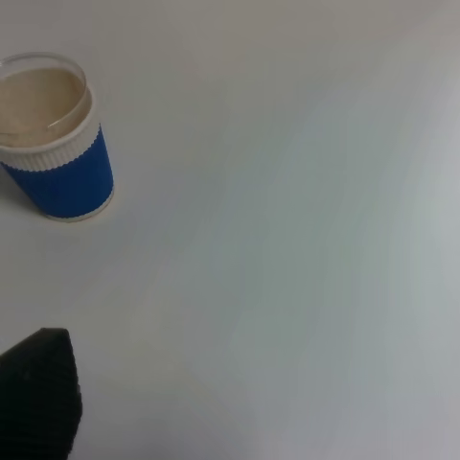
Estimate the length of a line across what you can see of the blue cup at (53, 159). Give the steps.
Real size ~ 11.4 cm
Edge pixels: (31, 53), (67, 221)
Size in pixels = sqrt((67 - 31)**2 + (221 - 53)**2) = 172 px
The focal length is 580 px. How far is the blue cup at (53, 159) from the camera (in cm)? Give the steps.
Depth = focal length * real size / size in pixels = 580 * 11.4 / 172 = 38.4 cm
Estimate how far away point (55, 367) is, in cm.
10.8
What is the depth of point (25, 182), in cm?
37.7
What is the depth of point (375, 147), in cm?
47.0
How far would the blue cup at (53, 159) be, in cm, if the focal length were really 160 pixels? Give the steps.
Depth = focal length * real size / size in pixels = 160 * 11.4 / 172 = 10.6 cm
